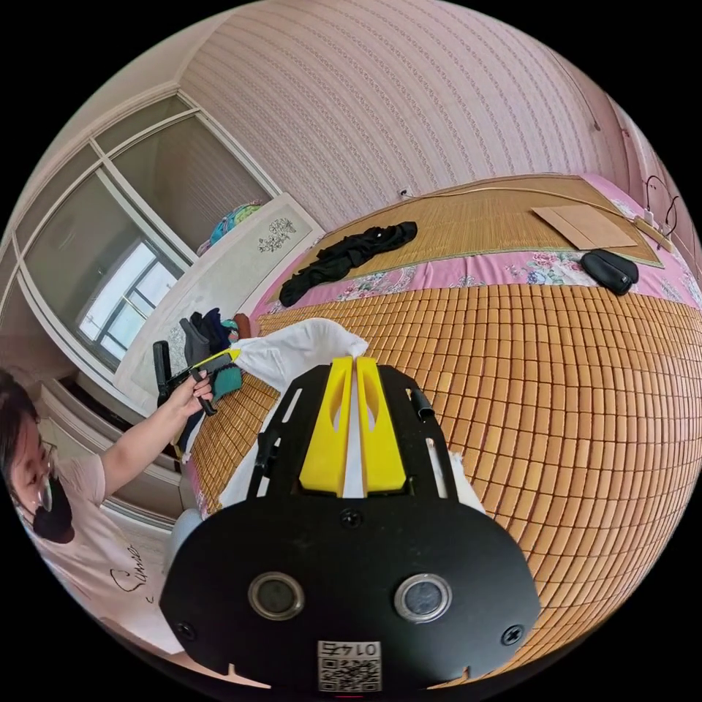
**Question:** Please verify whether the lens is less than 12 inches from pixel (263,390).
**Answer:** no

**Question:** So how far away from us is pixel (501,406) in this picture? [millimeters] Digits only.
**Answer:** 247

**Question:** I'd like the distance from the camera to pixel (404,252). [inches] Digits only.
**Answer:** 26.0

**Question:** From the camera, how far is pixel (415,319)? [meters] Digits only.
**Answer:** 0.442

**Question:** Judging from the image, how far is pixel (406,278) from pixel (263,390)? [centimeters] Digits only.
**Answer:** 55.9

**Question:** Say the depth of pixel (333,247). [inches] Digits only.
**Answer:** 35.2

